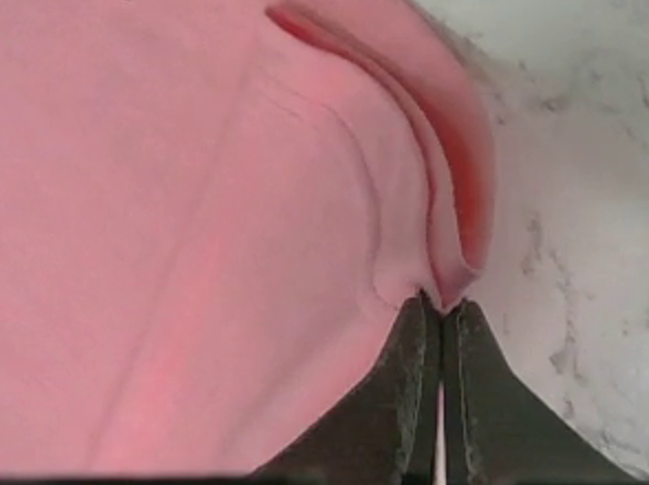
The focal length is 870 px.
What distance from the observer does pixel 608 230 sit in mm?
190

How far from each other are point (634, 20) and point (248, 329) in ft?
0.438

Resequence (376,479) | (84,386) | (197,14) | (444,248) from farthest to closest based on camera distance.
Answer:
(84,386) > (197,14) > (444,248) > (376,479)

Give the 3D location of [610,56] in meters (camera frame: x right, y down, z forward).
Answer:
(0.063, -0.041, 0.182)

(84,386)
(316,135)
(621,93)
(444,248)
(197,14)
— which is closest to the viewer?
(621,93)

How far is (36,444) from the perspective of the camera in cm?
33.3

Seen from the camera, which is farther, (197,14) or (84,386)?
(84,386)

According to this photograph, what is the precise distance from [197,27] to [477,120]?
0.092 meters

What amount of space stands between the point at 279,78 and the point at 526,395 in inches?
5.97

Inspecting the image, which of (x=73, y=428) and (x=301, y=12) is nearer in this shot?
(x=301, y=12)

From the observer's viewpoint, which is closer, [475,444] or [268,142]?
[475,444]

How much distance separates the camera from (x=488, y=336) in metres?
0.125

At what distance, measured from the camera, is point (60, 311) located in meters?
0.310

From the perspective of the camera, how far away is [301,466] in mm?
82

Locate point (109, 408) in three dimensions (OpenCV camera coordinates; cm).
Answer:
(-6.9, 5.4, 29.8)

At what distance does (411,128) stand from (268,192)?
51 mm

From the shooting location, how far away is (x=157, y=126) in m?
0.267

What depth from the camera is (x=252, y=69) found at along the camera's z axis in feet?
0.784

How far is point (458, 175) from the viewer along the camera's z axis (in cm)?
20.8

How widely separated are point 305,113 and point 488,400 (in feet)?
0.466

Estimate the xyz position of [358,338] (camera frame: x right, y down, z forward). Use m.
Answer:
(0.009, 0.024, 0.219)

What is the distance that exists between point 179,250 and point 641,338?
0.454 ft

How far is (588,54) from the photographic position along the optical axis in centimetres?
18.6
